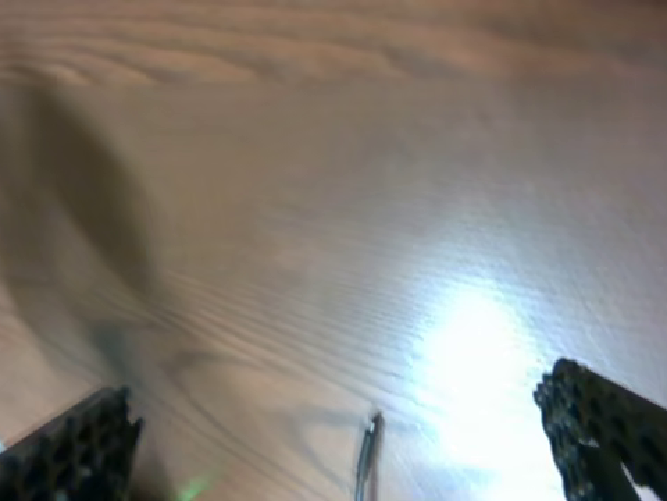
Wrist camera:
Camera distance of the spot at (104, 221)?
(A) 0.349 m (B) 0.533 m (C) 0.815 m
(A) 0.349 m
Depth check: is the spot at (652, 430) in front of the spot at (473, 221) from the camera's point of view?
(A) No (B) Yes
(B) Yes
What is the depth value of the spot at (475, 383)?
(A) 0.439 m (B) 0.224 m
(B) 0.224 m
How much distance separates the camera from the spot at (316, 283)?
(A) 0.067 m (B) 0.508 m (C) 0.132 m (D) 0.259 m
(D) 0.259 m
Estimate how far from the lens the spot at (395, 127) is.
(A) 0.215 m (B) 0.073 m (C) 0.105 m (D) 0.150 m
(A) 0.215 m
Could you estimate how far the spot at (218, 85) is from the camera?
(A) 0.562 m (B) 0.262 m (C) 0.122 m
(B) 0.262 m
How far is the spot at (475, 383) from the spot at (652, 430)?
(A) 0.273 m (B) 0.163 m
(B) 0.163 m
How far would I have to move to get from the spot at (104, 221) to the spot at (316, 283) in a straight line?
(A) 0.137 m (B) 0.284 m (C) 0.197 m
(C) 0.197 m
